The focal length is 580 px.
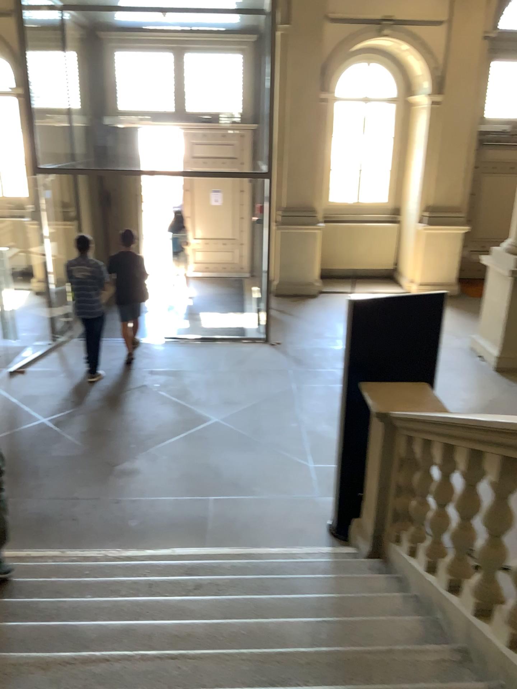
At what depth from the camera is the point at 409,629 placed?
2611 mm

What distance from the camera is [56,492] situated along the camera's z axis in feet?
15.8

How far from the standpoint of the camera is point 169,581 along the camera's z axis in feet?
10.7

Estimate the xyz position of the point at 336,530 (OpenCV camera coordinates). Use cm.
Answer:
(59, 143, 427)

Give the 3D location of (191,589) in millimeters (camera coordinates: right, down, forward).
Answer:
(-358, 1365, 3111)

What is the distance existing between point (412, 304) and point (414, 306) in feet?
0.08

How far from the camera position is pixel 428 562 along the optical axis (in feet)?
10.1

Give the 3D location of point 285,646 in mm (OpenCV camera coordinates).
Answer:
(116, 1279, 2383)

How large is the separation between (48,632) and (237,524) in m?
1.93

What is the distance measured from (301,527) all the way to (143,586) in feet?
4.95

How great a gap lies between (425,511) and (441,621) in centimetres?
63

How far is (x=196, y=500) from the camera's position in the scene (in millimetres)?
4656

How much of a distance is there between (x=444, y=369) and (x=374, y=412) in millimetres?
865

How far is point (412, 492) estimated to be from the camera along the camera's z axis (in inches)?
133

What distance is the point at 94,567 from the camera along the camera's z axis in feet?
11.3

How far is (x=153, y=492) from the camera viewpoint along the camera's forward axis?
4.79 m

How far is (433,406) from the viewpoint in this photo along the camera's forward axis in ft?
11.2
